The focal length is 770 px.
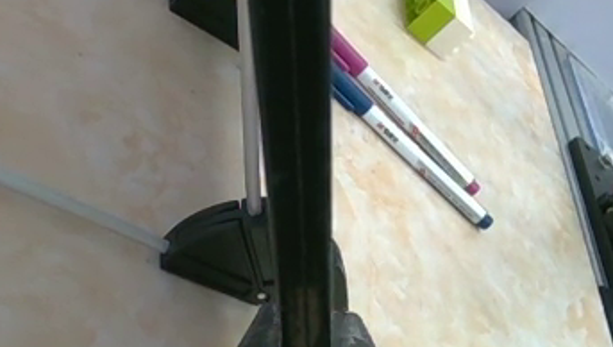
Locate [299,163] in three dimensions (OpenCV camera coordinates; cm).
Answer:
(-0.1, -0.1, 6.8)

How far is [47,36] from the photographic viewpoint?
297 millimetres

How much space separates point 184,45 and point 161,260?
5.03 inches

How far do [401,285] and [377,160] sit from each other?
3.25 inches

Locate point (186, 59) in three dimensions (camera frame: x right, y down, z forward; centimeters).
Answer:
(-5.4, -5.1, 35.3)

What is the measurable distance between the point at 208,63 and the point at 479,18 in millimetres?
414

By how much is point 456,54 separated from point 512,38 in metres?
0.17

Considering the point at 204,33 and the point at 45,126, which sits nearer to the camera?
the point at 45,126

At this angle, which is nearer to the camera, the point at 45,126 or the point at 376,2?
the point at 45,126

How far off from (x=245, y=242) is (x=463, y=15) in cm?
35.7

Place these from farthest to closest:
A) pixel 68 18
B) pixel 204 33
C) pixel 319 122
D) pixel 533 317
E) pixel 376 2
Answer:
1. pixel 376 2
2. pixel 533 317
3. pixel 204 33
4. pixel 68 18
5. pixel 319 122

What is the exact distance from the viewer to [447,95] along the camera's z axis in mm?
545

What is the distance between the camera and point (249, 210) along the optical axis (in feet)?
0.90

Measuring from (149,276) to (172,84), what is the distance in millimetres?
103

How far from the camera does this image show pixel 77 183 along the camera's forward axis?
0.864 feet

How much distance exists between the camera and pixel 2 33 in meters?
0.28

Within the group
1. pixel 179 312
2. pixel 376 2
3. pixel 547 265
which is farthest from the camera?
pixel 376 2

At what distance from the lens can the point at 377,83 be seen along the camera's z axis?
45.9cm

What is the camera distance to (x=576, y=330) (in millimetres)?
467

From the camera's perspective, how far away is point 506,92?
641 millimetres

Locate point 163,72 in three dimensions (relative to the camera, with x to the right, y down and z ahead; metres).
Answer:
(-0.061, -0.043, 0.334)

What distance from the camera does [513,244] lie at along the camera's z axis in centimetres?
47.7

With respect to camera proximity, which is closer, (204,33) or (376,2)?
(204,33)
